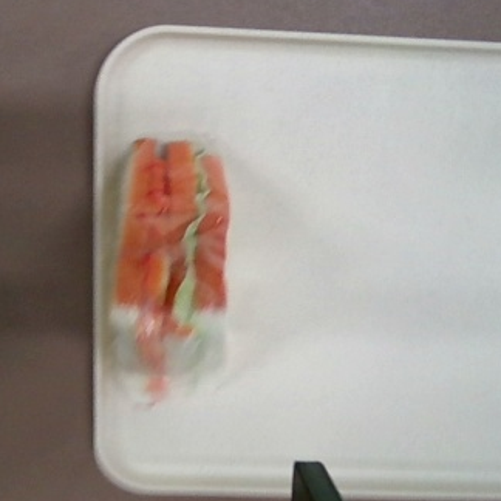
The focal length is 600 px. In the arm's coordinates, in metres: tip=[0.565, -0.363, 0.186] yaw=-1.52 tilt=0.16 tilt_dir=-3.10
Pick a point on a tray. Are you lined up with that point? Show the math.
Tray: pixel (408, 252)
Spot straight below the gripper: (133, 338)
Offset right in the image ≈ 0.149 m
Offset up in the image ≈ 0.006 m
Image right, in the arm's axes = (cos(yaw), sin(yaw)) = (cos(-1.52), sin(-1.52)) = (0.051, -0.999)
Image up, in the arm's axes = (-sin(yaw), cos(yaw)) = (0.999, 0.051)
Move = offset right · image right + offset up · image up = 0.149 · (0.051, -0.999) + 0.006 · (0.999, 0.051) = (0.014, -0.149) m
New position = tip + move = (0.565, -0.363) + (0.014, -0.149) = (0.579, -0.512) m
Length of the move = √(0.014² + (-0.149)²) = 0.150 m
Lined up (within 0.02 m)? 0.150 ≥ 0.02, so no
